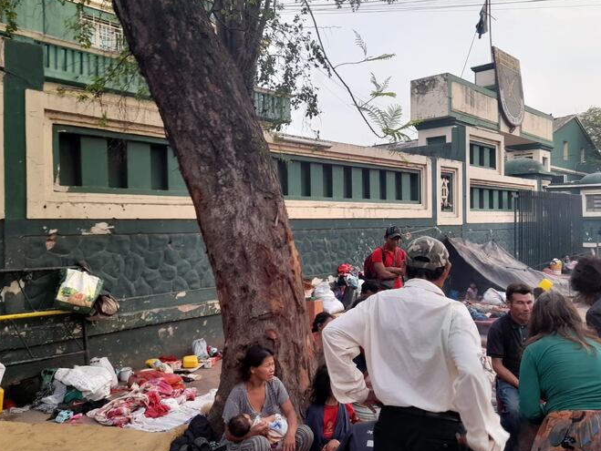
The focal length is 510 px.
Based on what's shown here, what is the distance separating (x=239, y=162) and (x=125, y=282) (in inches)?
113

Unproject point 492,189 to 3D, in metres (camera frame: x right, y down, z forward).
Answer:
(5.53, -1.03, 14.60)

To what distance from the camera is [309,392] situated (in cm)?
417

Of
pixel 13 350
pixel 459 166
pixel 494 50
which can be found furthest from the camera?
pixel 494 50

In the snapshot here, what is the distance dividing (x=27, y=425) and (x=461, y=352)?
13.5ft

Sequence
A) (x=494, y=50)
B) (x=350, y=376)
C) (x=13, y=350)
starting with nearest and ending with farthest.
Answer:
(x=350, y=376), (x=13, y=350), (x=494, y=50)

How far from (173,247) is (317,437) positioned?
12.1ft

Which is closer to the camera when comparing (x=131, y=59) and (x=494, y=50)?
(x=131, y=59)

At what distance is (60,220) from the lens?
18.2 ft

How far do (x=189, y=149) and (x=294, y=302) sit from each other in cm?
147

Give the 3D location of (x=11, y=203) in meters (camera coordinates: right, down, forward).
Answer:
(-2.92, -0.22, 5.21)

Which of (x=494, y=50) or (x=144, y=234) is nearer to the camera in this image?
(x=144, y=234)

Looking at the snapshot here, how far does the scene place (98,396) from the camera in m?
5.14

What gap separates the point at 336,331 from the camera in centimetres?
235

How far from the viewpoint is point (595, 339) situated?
262 cm

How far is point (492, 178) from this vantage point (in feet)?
46.8

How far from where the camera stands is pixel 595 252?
58.7 feet

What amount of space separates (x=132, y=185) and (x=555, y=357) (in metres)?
5.21

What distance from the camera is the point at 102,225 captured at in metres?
5.90

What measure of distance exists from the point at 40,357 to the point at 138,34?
3.51 meters

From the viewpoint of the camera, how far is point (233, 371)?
4.09 meters

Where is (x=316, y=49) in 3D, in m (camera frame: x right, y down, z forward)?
(0.17, -1.86, 5.34)
